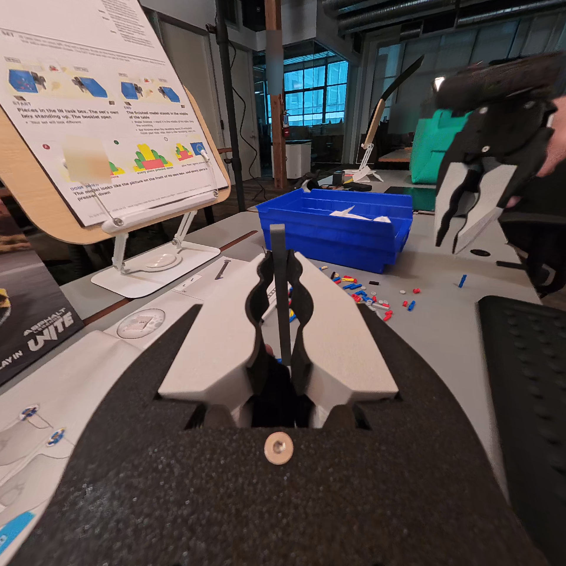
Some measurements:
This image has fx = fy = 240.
point column 361, row 390 depth from viewpoint: 65 millimeters
point column 241, row 8 depth from viewpoint: 4397 millimeters
distance camera to point column 214, row 231: 687 millimeters
distance camera to point column 96, row 34: 358 millimeters
point column 547, row 192 or point column 502, row 30 farther away: Point column 502, row 30
d(point column 502, row 30, point column 361, row 390): 8467 millimeters
point column 115, row 409 depth value: 60 millimeters
point-to-point distance point column 115, row 409–point column 96, row 34: 559 millimeters
